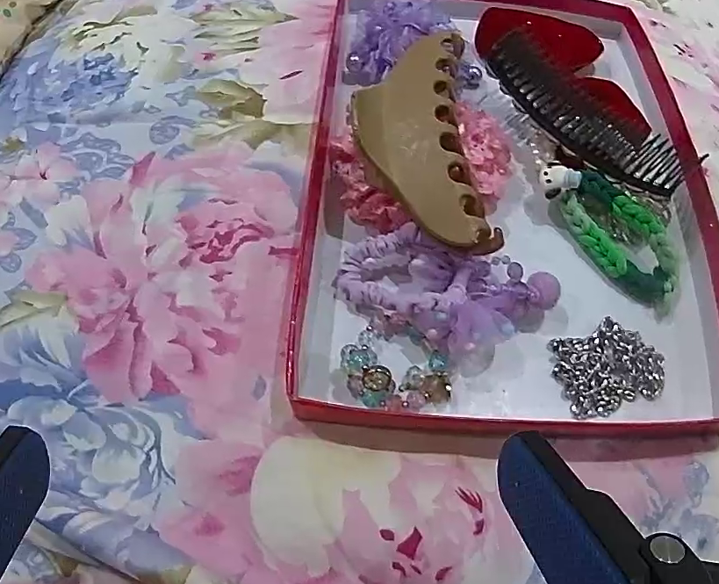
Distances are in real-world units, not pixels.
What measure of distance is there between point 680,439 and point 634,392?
0.03m

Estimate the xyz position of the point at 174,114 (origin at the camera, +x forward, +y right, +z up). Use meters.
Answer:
(0.296, -0.108, 0.106)

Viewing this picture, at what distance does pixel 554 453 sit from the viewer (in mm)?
103

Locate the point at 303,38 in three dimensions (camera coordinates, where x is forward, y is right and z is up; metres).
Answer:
(0.335, -0.034, 0.170)

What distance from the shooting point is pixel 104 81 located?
316mm

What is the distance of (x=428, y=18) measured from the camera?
299mm

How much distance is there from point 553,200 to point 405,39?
0.410 feet

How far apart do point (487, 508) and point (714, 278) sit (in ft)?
0.55

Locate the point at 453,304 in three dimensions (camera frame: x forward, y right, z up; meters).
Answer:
(0.226, 0.040, -0.005)

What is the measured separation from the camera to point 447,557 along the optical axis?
0.18 m

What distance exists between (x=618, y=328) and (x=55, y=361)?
10.62 inches

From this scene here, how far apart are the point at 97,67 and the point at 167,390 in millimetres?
245

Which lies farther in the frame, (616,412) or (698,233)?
(698,233)

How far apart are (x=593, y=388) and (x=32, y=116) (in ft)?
1.22

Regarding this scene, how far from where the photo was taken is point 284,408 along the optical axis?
0.22 meters

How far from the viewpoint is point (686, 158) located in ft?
0.87

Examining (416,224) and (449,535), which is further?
(416,224)

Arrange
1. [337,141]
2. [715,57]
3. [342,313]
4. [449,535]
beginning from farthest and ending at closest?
[715,57] > [337,141] > [342,313] > [449,535]

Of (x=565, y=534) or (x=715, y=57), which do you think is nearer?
(x=565, y=534)

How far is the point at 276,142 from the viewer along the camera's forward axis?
0.954 ft

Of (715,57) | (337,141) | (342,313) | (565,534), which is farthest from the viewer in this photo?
(715,57)

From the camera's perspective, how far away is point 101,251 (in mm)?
257

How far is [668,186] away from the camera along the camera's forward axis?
0.775 ft
